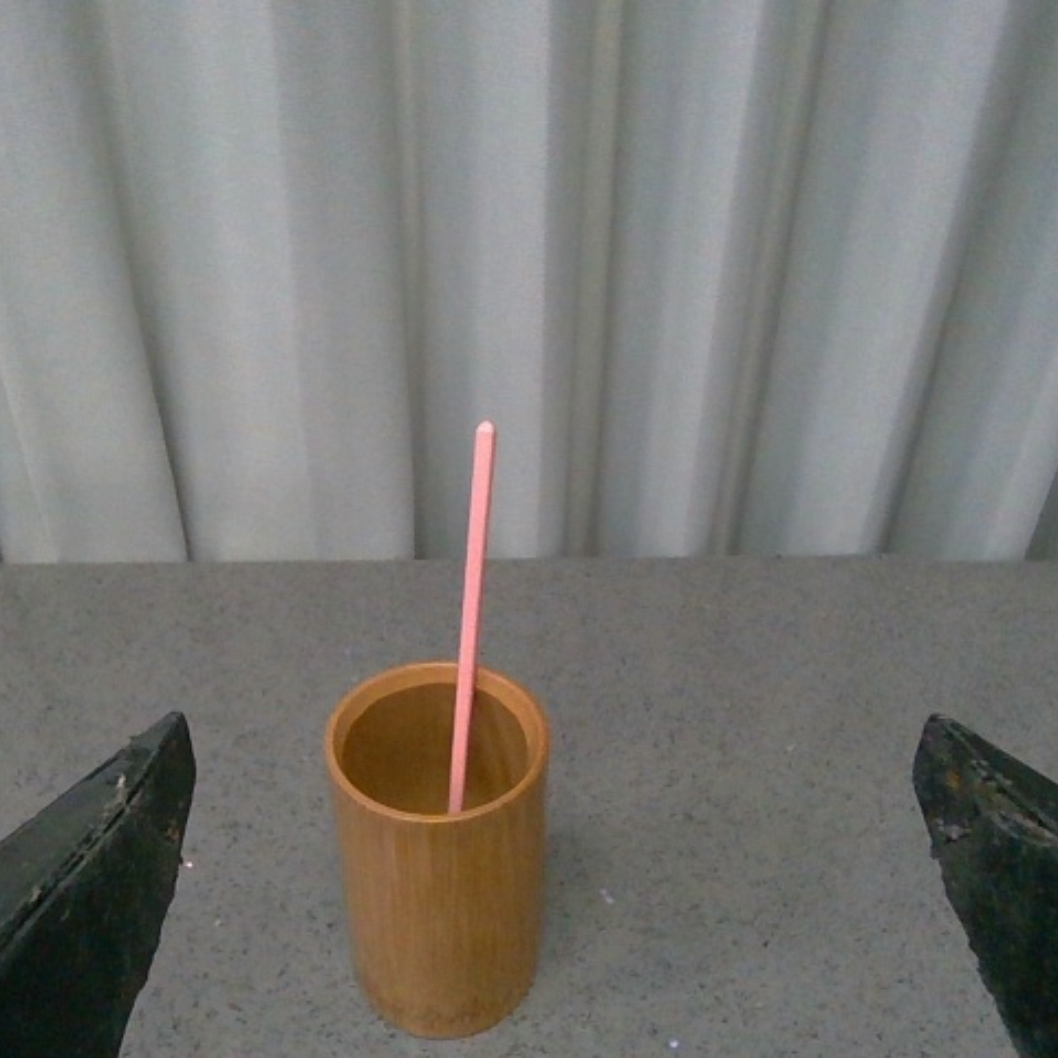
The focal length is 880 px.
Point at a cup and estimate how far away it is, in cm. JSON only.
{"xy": [444, 891], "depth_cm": 29.8}
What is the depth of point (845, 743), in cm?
49.0
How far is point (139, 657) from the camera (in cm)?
55.7
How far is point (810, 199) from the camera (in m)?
0.590
